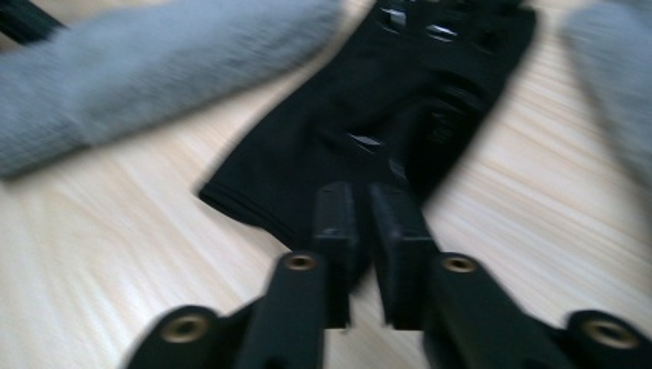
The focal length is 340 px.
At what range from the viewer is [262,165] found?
160mm

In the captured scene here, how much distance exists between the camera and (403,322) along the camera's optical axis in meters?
0.07

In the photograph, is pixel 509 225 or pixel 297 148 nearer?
pixel 509 225

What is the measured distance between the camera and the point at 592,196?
141 millimetres

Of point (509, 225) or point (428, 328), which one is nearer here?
point (428, 328)

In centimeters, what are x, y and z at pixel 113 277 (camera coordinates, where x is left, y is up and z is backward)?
(9.6, -4.2, -15.1)

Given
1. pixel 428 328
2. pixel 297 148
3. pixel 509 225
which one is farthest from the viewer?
pixel 297 148

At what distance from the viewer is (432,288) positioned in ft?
0.21

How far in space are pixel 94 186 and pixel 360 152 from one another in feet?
0.47

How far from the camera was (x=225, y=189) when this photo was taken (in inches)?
6.03

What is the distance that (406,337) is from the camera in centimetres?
12.4

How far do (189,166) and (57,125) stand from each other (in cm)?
7.9

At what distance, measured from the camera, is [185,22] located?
190mm

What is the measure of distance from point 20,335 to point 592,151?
0.871 ft

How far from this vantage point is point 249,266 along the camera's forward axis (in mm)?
145

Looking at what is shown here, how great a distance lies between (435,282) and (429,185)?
0.09 m

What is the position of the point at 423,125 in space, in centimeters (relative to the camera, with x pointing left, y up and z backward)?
(-4.7, 2.8, -16.1)

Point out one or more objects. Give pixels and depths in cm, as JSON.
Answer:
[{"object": "black glove", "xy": [385, 116], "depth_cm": 16.6}]
